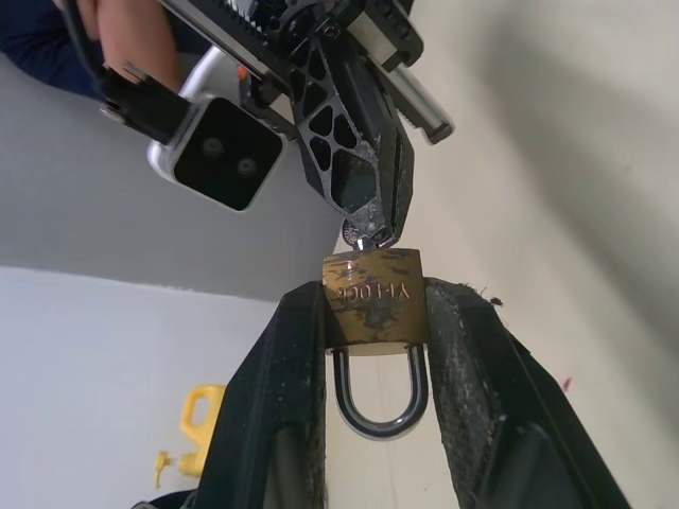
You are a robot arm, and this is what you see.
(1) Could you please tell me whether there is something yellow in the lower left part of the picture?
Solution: Yes, there is a yellow bottle-like object with a handle there.
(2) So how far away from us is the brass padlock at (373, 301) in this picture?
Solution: 94 millimetres.
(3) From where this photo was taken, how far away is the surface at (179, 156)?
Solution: 169 millimetres.
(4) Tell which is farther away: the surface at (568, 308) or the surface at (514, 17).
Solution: The surface at (514, 17).
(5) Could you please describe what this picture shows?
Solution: A brass padlock is held between two dark gripper fingers while another black robotic gripper reaches toward it, with a pale surface and a yellow bottle in the background.
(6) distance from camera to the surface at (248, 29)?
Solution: 131 millimetres.
